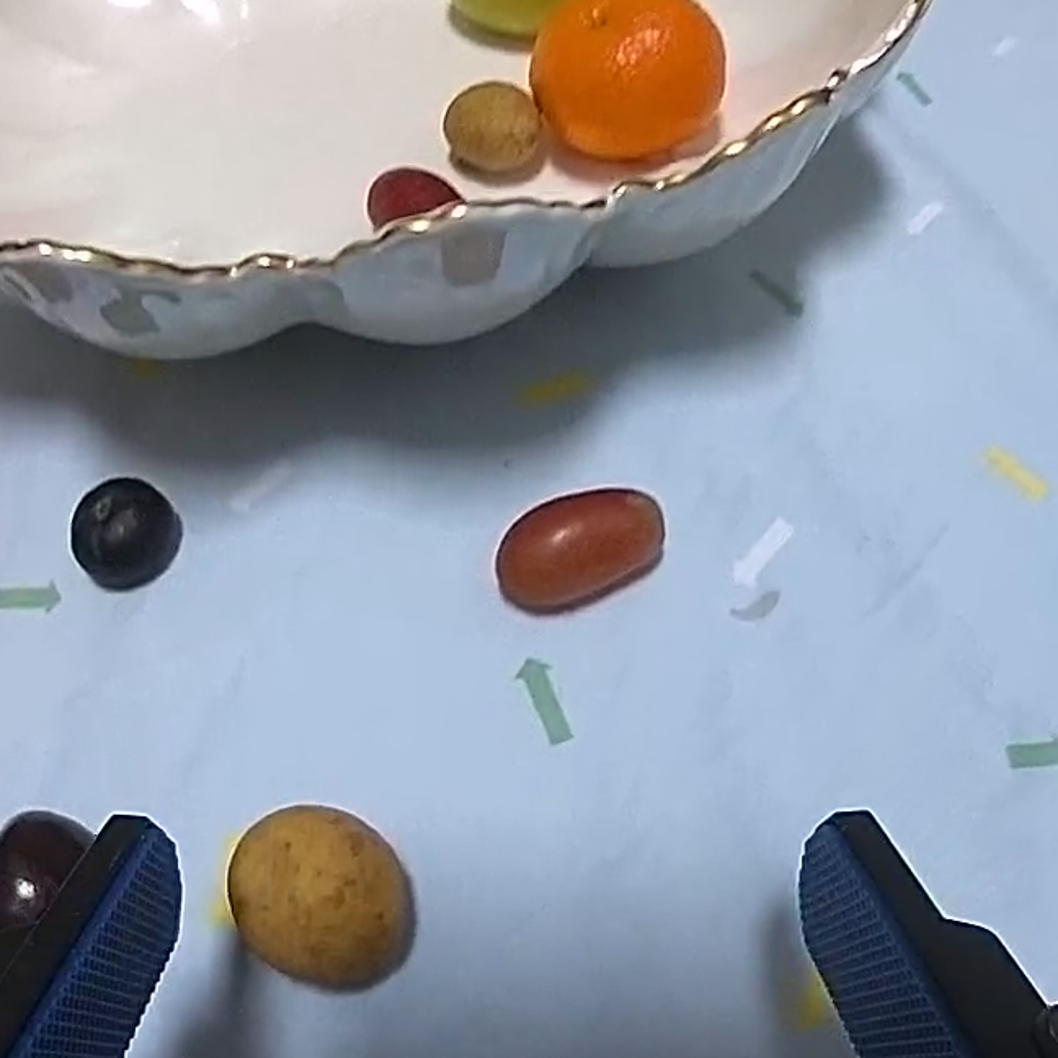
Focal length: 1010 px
- If a vertical line swept across the image from right to left, which would it hit last: the tan round fruit at [320, 895] or the red oval fruit at [582, 547]?
- the tan round fruit
- If the photo were rotated 180 degrees, would the tan round fruit at [320, 895] be to the left or right of the red oval fruit at [582, 547]?
- right
